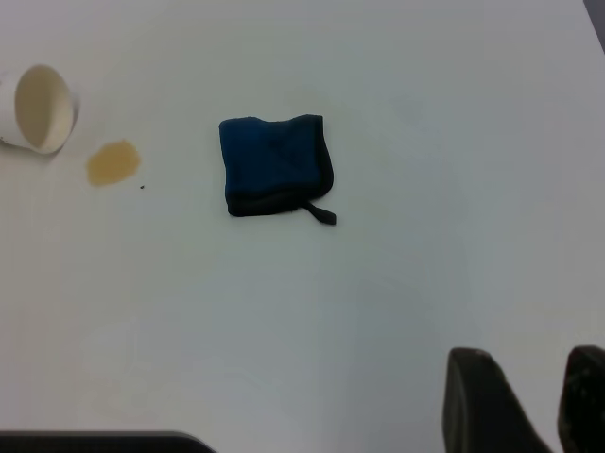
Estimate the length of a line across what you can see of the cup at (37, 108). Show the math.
True span ≈ 8.7 cm
Opposite edges: (37, 65), (37, 151)
Span in the image = 151 − 65 = 86 px
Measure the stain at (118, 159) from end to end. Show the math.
True span ≈ 5.5 cm
Opposite edges: (88, 175), (136, 151)
Span in the image = √((136 − 88)² + (175 − 151)²) = 54 px
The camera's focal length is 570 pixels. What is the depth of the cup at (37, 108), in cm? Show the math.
Depth = focal length × true span / span in the image = 570 × 8.7 / 86 = 57.7 cm
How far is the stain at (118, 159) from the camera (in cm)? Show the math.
Depth = focal length × true span / span in the image = 570 × 5.5 / 54 = 58.1 cm
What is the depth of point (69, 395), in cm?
47.1
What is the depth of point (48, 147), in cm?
61.9
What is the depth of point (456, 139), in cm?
59.8
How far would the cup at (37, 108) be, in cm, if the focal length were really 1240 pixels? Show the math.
Depth = focal length × true span / span in the image = 1240 × 8.7 / 86 = 125.4 cm
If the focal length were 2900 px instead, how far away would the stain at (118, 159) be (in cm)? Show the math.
Depth = focal length × true span / span in the image = 2900 × 5.5 / 54 = 295.4 cm
